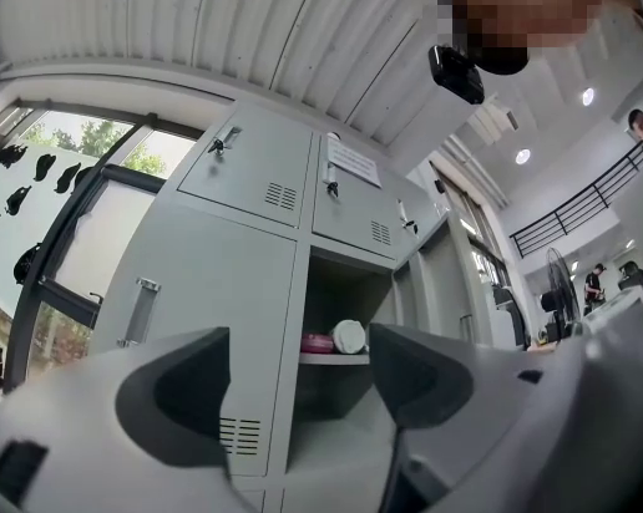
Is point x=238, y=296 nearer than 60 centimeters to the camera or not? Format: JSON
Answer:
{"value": true}
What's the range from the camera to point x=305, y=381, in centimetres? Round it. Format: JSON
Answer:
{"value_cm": 61}
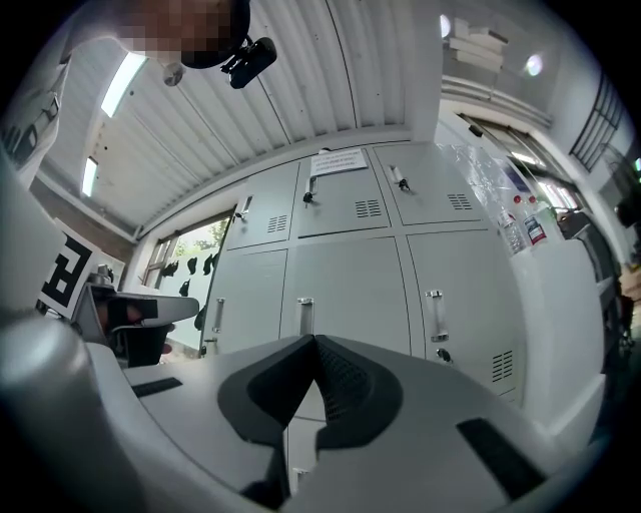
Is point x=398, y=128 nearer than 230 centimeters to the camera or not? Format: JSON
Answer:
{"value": true}
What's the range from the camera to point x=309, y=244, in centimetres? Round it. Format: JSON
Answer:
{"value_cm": 41}
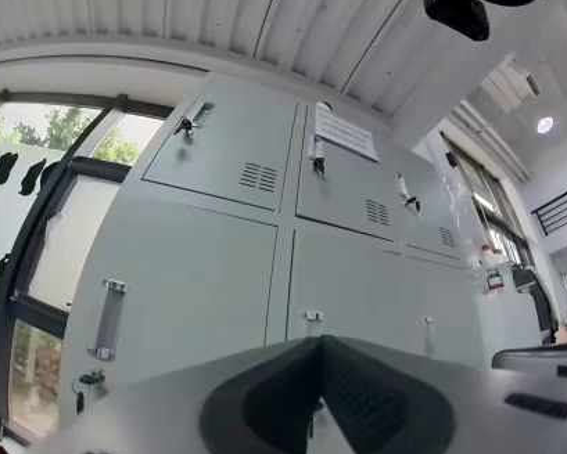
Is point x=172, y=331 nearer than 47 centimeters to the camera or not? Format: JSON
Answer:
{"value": true}
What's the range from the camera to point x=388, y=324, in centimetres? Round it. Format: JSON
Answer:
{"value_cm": 34}
